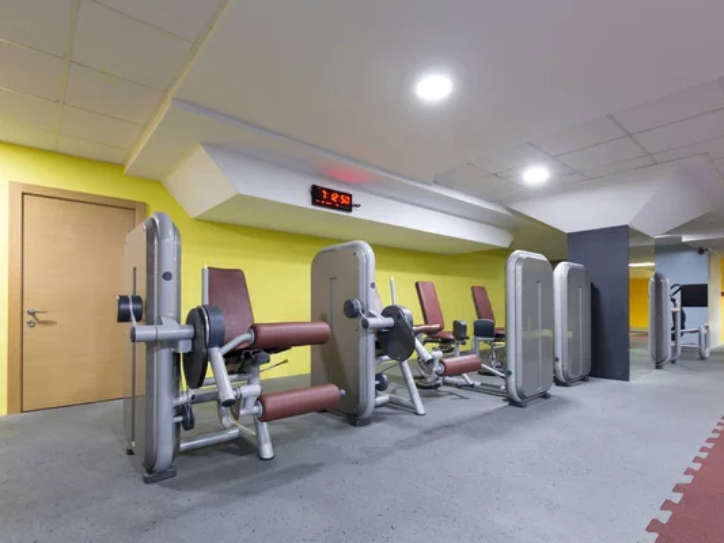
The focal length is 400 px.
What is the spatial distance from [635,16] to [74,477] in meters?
4.09

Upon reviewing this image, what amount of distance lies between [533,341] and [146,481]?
338 cm

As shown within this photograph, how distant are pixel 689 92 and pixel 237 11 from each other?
3233mm

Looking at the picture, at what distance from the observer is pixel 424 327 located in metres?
4.47

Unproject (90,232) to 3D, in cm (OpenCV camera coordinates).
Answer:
(-278, -40, 415)

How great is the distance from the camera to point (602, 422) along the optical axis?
10.9 feet

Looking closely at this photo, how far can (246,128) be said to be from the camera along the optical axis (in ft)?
11.1

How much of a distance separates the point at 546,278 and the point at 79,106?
449 cm

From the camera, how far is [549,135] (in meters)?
3.72

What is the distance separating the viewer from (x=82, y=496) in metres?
2.14

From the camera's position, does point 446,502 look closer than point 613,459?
Yes

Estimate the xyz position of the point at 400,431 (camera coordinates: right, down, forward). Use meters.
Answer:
(0.30, 1.25, 3.11)

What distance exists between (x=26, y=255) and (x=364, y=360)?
11.0 feet

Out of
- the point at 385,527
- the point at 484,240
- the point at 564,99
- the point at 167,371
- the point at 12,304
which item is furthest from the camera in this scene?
the point at 484,240

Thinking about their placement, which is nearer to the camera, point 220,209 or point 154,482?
point 154,482

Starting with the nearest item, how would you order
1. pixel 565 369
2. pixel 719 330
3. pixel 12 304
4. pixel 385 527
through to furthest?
pixel 385 527 → pixel 12 304 → pixel 565 369 → pixel 719 330

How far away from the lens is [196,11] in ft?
7.12

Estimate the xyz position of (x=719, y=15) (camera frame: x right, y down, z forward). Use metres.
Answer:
(1.91, -1.37, 2.07)

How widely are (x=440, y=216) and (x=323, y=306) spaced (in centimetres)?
310

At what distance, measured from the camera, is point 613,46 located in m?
2.35

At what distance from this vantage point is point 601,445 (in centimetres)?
276

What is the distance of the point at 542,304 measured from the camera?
4076 millimetres

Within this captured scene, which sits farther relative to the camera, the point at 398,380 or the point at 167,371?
the point at 398,380
